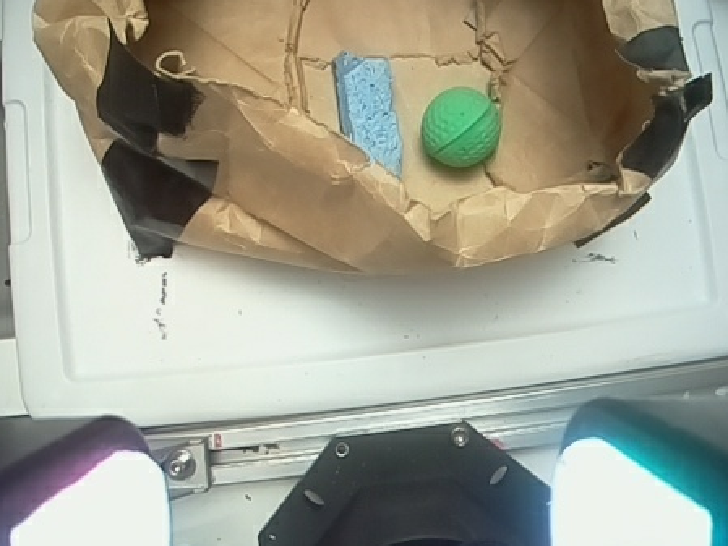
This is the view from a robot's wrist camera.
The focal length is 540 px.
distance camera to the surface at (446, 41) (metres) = 0.297
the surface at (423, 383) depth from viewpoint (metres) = 0.280
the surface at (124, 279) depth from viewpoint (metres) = 0.282
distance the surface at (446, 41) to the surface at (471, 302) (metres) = 0.147
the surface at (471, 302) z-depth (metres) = 0.283
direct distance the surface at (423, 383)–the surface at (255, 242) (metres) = 0.118
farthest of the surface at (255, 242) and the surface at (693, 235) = surface at (693, 235)
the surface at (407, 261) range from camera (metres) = 0.188
